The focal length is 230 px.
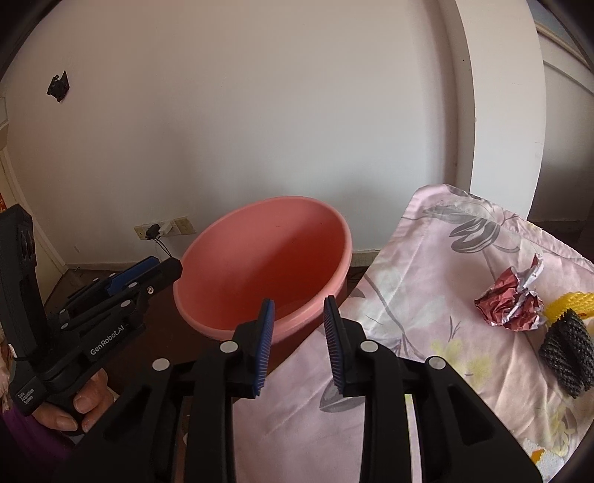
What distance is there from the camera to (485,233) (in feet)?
0.714

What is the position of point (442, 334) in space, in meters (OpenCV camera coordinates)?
(0.130, 0.080, 0.164)

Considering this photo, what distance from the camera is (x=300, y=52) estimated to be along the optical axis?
416mm

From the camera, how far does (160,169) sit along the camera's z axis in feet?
2.382

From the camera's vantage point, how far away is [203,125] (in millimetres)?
590

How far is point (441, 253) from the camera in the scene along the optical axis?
0.744ft

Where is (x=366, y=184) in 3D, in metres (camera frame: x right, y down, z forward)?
(0.207, -0.181, 0.643)

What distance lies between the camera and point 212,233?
33.3 centimetres

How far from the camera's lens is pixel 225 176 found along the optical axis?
0.711 metres

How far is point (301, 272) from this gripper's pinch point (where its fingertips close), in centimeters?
26.6

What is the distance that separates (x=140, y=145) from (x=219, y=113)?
37.9 centimetres

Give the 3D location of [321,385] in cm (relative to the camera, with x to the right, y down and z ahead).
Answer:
(1.9, 11.4, 16.0)

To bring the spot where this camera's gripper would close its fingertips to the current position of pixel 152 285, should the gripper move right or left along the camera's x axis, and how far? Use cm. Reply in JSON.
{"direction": "left", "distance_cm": 10.3}

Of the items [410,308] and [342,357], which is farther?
[410,308]

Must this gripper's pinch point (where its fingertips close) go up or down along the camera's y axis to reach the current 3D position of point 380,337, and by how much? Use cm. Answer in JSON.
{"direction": "down", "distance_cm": 4.5}

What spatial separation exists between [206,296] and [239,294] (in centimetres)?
7.9

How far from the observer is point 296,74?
1.515ft

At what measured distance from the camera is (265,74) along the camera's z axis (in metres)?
0.469

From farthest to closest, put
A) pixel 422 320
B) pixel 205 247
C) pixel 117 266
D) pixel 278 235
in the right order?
pixel 117 266 → pixel 278 235 → pixel 205 247 → pixel 422 320

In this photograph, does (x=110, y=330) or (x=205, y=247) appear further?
(x=205, y=247)

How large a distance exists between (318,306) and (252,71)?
59.2cm

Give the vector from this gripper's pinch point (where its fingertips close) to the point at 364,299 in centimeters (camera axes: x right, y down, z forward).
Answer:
(6.2, 1.5, 7.7)

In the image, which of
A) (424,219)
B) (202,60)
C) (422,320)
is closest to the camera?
(422,320)

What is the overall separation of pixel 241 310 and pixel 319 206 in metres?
0.225

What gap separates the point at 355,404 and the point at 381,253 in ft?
0.534

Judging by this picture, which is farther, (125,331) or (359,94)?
(359,94)

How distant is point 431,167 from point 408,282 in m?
0.513
